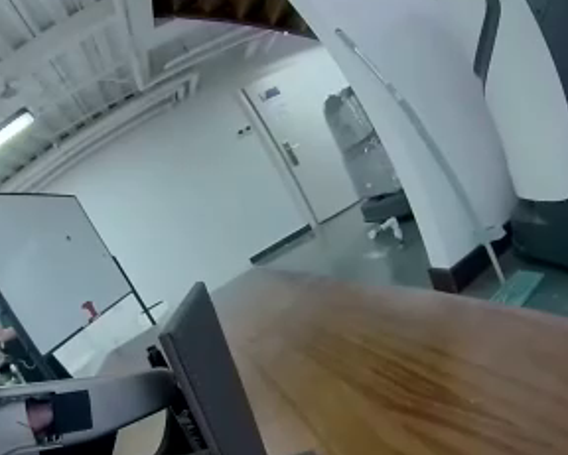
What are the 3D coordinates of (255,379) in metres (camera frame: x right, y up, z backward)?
(-0.028, -0.190, -0.348)

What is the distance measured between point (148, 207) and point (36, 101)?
166.1 cm

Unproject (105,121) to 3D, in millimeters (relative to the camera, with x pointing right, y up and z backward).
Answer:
(-1806, 1256, -2854)

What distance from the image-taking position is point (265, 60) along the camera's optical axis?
158.74 inches

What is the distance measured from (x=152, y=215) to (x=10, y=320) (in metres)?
2.56

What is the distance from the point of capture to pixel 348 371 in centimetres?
29.5

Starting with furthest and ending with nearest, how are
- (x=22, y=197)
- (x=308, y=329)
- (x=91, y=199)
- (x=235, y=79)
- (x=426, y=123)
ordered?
(x=235, y=79)
(x=91, y=199)
(x=22, y=197)
(x=426, y=123)
(x=308, y=329)

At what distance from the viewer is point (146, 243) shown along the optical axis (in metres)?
3.21

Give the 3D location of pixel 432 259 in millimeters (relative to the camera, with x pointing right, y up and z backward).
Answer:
(564, -98, -1161)

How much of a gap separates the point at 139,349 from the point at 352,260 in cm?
164.6

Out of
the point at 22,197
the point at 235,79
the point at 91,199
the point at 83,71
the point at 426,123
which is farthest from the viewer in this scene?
the point at 235,79

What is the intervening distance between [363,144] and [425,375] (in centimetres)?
229.6

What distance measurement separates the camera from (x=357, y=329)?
1.206ft

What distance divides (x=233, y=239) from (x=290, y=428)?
341.2 centimetres

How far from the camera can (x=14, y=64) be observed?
60.74 inches

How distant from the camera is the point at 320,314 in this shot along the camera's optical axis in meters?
0.46

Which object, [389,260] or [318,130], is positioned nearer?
[389,260]

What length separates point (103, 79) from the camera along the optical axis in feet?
8.56

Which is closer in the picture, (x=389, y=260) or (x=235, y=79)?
(x=389, y=260)

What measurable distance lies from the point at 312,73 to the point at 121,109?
2.58 meters

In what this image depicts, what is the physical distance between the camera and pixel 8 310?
82.2 centimetres

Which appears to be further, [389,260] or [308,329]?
[389,260]

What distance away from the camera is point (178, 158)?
3.47m
